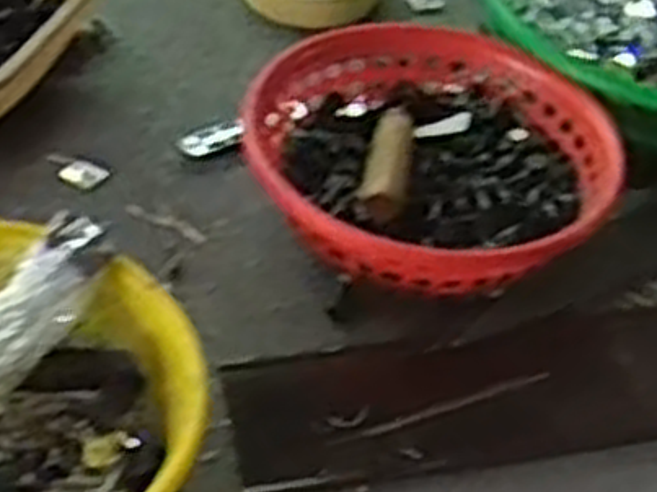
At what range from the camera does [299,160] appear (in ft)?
2.231

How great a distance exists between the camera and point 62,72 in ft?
2.617

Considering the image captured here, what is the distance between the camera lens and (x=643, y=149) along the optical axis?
740 mm

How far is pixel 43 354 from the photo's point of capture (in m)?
0.543

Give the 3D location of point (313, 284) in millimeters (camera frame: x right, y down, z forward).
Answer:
(-8, 20, 660)

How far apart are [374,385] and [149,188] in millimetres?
189

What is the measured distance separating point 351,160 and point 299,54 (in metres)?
0.065

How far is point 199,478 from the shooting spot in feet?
1.857

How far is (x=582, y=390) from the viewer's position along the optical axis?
2.061ft

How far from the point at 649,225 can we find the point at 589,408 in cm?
14.0

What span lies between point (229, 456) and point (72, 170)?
0.724 feet

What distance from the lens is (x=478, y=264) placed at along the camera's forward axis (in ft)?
1.968

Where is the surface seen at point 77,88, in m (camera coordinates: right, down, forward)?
(-0.156, -0.098, 0.789)

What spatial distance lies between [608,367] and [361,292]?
13.1 centimetres

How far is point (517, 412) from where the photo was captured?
0.619 m

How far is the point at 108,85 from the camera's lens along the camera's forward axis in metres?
0.794

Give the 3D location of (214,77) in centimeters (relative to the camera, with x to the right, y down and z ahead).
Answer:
(-7.2, -10.7, 80.6)
